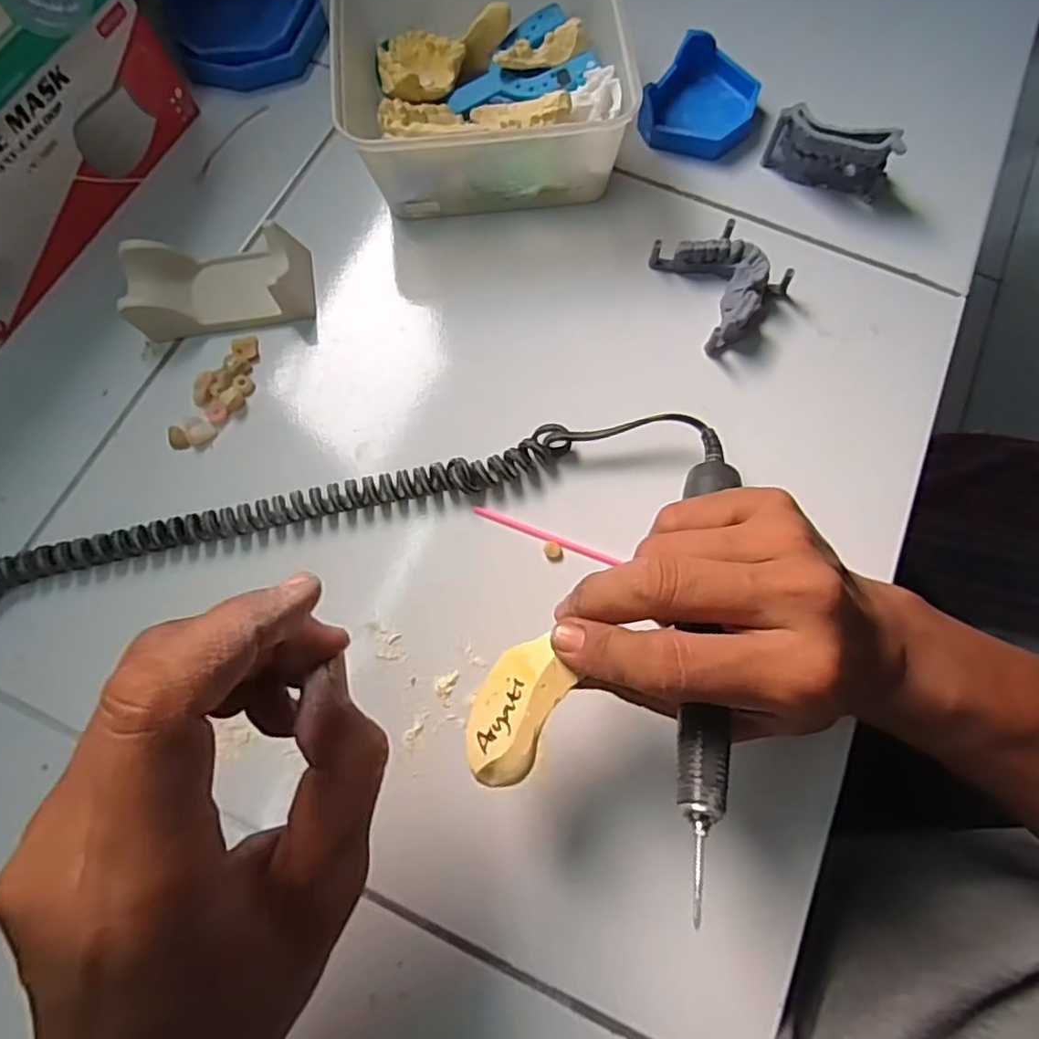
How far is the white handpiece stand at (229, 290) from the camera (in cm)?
36.6
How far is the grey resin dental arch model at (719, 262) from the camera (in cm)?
37.4
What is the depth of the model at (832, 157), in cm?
39.8
